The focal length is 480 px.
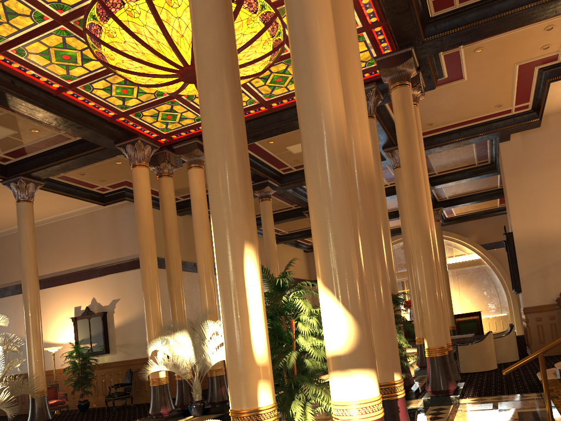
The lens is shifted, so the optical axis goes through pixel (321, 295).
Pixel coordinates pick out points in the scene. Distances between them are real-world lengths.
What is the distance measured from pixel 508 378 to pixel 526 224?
5.15m

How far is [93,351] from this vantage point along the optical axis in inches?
559

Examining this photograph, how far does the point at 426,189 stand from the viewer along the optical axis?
8.70 metres

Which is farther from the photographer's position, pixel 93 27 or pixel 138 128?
pixel 138 128

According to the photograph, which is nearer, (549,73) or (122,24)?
(122,24)

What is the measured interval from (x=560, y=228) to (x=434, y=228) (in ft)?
18.8

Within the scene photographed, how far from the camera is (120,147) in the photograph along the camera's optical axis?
9986 millimetres

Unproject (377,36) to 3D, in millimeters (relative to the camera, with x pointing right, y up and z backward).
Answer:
(939, 4333, -7975)

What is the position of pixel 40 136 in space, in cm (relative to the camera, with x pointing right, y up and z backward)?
(-583, 331, -993)

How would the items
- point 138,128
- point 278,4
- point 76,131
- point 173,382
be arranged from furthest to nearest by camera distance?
point 173,382, point 138,128, point 76,131, point 278,4

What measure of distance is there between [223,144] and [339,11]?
1.75 meters

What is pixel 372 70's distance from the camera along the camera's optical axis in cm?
893

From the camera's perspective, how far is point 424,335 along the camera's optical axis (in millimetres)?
7856

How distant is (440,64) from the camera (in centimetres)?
913

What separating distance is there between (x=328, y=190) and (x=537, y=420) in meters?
4.24

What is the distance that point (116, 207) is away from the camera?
1473cm

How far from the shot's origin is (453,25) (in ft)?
25.2

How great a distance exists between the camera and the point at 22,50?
23.5ft

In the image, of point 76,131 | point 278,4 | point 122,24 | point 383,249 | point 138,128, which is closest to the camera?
point 383,249

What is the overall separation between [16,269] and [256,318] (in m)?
16.0

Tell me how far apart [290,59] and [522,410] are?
6.83m

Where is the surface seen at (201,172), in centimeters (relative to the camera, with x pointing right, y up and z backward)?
(-261, 271, -1053)
